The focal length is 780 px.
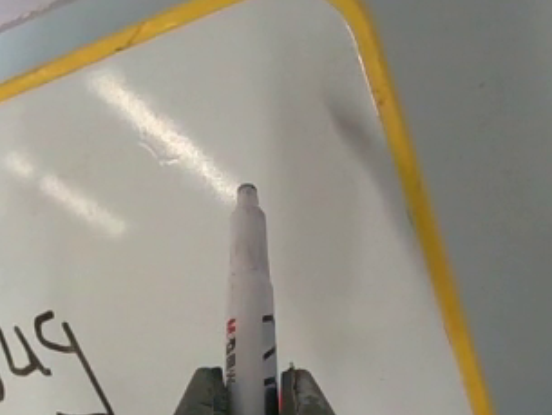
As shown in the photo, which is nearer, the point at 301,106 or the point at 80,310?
the point at 301,106

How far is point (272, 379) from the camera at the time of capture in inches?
5.06

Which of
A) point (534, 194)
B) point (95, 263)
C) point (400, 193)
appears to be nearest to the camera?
point (400, 193)

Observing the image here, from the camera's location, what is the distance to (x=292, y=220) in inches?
9.37

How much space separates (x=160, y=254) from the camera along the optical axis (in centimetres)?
25.9

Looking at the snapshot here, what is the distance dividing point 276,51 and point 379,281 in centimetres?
7.3

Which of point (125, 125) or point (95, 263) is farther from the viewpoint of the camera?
point (95, 263)

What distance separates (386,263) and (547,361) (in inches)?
6.42

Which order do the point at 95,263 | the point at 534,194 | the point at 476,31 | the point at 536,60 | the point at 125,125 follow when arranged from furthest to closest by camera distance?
the point at 476,31 > the point at 536,60 > the point at 534,194 > the point at 95,263 > the point at 125,125

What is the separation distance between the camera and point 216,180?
0.243 m

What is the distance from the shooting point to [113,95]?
0.809 feet

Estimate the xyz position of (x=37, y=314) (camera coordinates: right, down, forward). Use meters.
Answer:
(-0.090, 0.040, 0.288)

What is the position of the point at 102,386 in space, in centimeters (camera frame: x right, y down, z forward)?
(-6.6, 6.8, 28.8)

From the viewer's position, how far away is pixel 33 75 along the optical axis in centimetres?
25.6

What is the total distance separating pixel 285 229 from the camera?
24.0 centimetres

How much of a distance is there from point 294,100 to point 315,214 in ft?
0.112

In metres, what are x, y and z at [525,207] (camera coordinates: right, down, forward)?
(0.126, 0.001, 0.399)

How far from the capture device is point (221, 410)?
4.44 inches

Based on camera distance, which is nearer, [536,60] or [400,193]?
[400,193]

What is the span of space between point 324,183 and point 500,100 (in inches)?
9.42

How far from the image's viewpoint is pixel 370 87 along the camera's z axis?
217 mm

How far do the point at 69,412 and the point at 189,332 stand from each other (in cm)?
7.2
